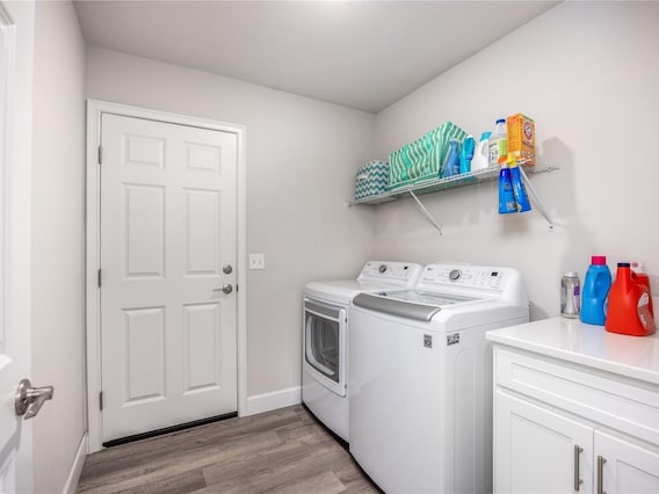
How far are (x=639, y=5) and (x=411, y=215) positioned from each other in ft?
5.16

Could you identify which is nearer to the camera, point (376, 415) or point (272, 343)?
point (376, 415)

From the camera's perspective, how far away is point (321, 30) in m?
1.84

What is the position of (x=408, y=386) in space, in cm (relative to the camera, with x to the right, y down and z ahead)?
(35, 62, 142)

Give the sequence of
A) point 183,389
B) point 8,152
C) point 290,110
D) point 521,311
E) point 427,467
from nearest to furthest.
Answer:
point 8,152 → point 427,467 → point 521,311 → point 183,389 → point 290,110

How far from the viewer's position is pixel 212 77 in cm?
232

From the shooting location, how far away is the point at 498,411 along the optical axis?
123 centimetres

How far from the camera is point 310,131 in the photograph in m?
2.66

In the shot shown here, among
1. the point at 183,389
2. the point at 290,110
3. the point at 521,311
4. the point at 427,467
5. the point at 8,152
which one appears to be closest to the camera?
the point at 8,152

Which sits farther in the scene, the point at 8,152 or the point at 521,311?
the point at 521,311

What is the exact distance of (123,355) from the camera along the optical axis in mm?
2047

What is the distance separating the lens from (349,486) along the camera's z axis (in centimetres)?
165

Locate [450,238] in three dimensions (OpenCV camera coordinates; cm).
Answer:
(84, -6, 220)

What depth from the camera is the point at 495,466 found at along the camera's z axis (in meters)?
1.23

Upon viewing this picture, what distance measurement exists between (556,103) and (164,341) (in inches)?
106

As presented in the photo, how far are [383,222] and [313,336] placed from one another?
3.83 ft

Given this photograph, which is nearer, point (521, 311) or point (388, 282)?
point (521, 311)

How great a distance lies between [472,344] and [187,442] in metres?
1.83

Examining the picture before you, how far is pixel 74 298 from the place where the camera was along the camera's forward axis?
173 centimetres

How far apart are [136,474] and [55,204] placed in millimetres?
1456

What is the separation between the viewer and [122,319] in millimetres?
2047

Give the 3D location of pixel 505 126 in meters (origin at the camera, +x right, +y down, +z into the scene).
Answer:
(0.92, -0.63, 1.67)

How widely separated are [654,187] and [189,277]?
2.51 metres
